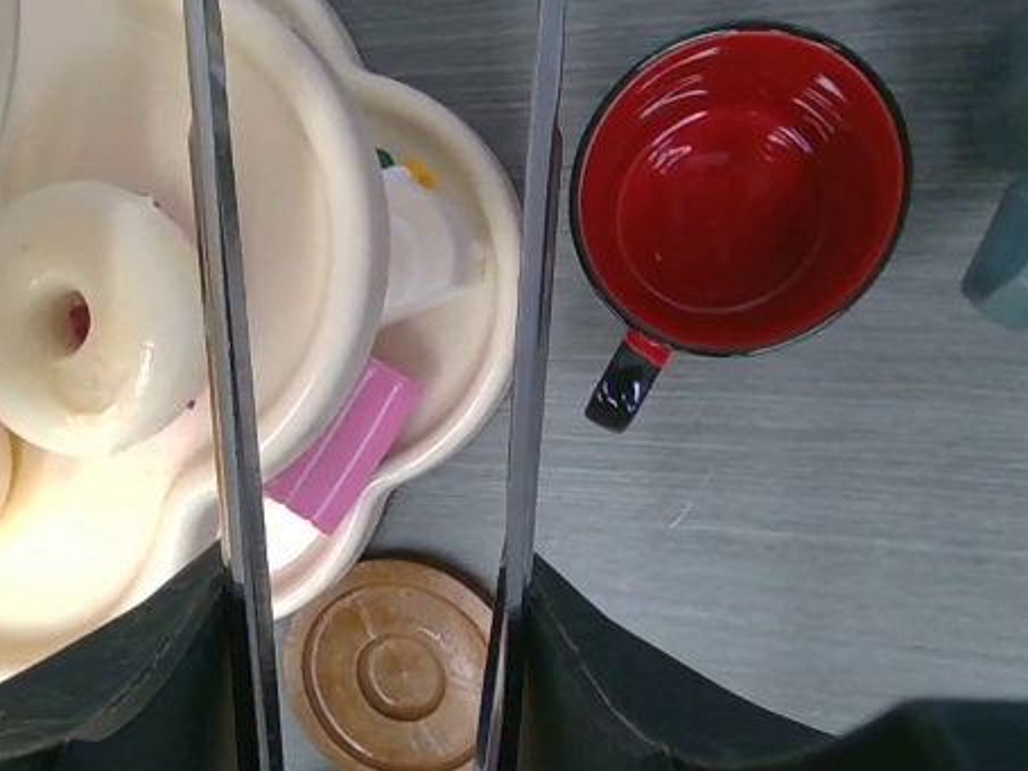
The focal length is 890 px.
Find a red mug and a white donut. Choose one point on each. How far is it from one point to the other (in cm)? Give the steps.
Red mug: pixel (744, 168), depth ≈ 30.9 cm
White donut: pixel (82, 247), depth ≈ 21.6 cm
Difference in the image plane ≈ 20.5 cm
Depth difference = 30.9 - 21.6 = 9.3 cm
Straight-line distance = sqrt(difference in the image plane^2 + depth difference^2) = sqrt(20.5^2 + 9.3^2) = 22.5 cm
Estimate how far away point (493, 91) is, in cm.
33.6
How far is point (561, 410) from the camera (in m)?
0.352
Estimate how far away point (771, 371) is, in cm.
32.6
